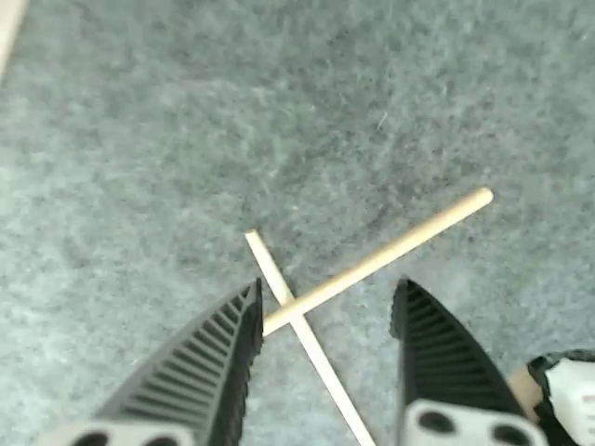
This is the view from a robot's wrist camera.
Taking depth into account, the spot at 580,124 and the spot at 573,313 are 7.5 cm apart.
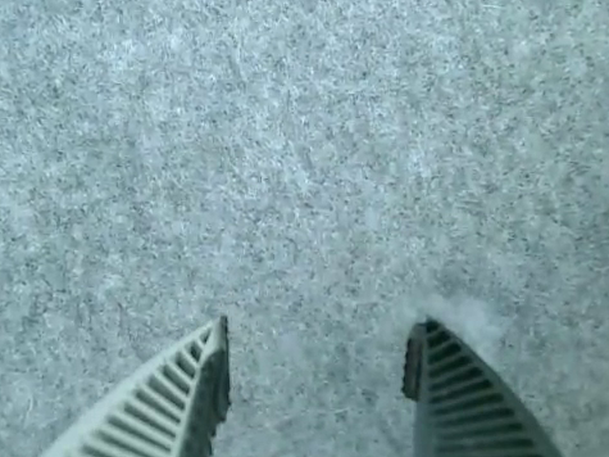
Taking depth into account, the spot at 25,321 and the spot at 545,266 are 18.5 cm apart.
